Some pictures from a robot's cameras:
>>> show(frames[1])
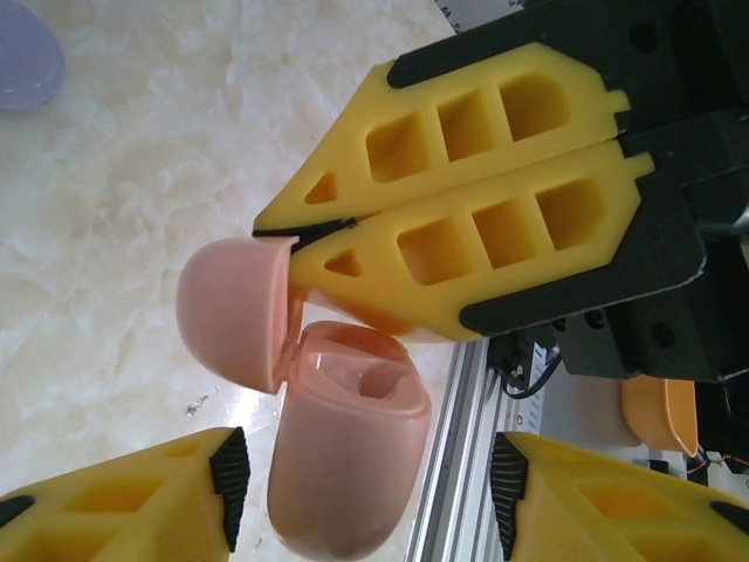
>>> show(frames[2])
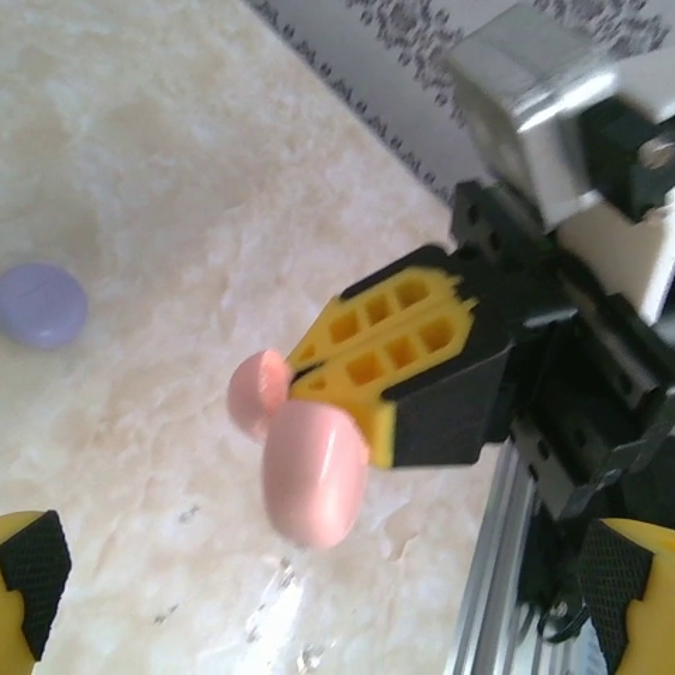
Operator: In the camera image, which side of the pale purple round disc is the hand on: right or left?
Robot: right
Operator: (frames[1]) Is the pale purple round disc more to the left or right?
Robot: left
